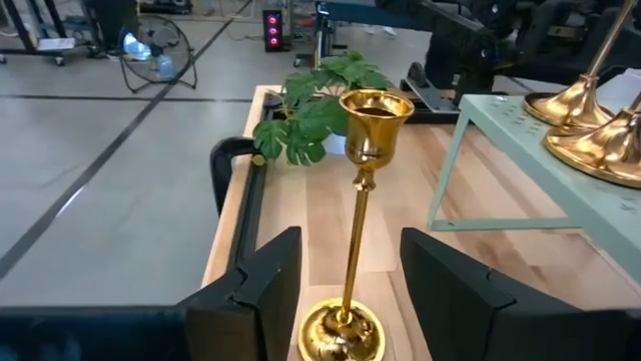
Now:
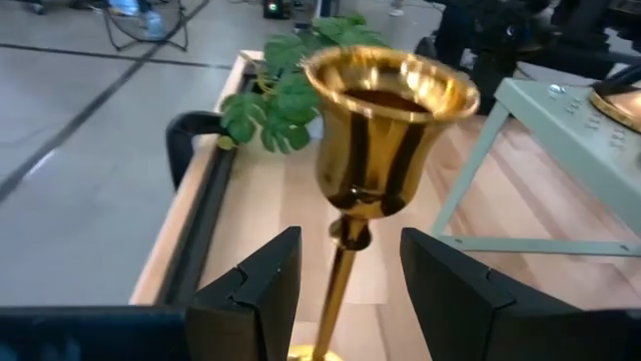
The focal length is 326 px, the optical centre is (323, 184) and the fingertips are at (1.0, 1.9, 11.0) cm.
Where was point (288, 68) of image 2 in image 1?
[304, 98]
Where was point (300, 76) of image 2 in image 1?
[315, 104]
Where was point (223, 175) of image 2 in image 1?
[260, 185]
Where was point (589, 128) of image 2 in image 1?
[516, 124]
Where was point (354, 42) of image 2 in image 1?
[354, 74]
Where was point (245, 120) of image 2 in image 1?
[274, 141]
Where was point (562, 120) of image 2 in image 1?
[498, 120]
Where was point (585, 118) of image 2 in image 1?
[516, 118]
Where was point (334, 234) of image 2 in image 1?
[355, 182]
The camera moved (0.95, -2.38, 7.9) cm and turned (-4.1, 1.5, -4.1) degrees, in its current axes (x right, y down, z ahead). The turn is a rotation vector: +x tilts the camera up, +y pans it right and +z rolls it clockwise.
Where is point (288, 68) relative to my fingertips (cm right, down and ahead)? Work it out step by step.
Same point in image 1: (304, 98)
Lens distortion: small
With the camera's turn undone = (304, 98) rotated by (4.1, -1.5, 4.1) degrees = (302, 71)
Disparity in x = 302 - 288 = 14 px
Pixels from centre = 302 - 323 = -21 px
Depth = (focal length * move right - pixels from centre * move ahead) / disparity = (326 * 0.95 - (-21) * 7.9) / 14 = (309.7 - (-165.9)) / 14 = 475.6 / 14 = 34.0 cm
Right of the camera = (x - centre x) * depth / focal length = (288 - 323) * 34.0 / 326 = -3.7 cm
Down from the camera = (y - centre y) * depth / focal length = (68 - 184) * 34.0 / 326 = -12.1 cm
Offset = (right, down, depth) - fingertips = (-3.7, -12.1, 34.0) - (1.0, 1.9, 11.0) = (-4.7, -14.0, 23.0) cm
If I closed now, would that point be between the fingertips? no
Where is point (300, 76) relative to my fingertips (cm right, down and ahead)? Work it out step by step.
Same point in image 1: (315, 104)
Lens distortion: small
With the camera's turn undone = (315, 104) rotated by (4.1, -1.5, 4.1) degrees = (313, 78)
Disparity in x = 313 - 300 = 13 px
Pixels from centre = 313 - 323 = -10 px
Depth = (focal length * move right - pixels from centre * move ahead) / disparity = (326 * 0.95 - (-10) * 7.9) / 13 = (309.7 - (-79)) / 13 = 388.7 / 13 = 29.9 cm
Right of the camera = (x - centre x) * depth / focal length = (300 - 323) * 29.9 / 326 = -2.1 cm
Down from the camera = (y - centre y) * depth / focal length = (76 - 184) * 29.9 / 326 = -9.9 cm
Offset = (right, down, depth) - fingertips = (-2.1, -9.9, 29.9) - (1.0, 1.9, 11.0) = (-3.1, -11.8, 18.9) cm
If I closed now, would that point be between the fingertips? no
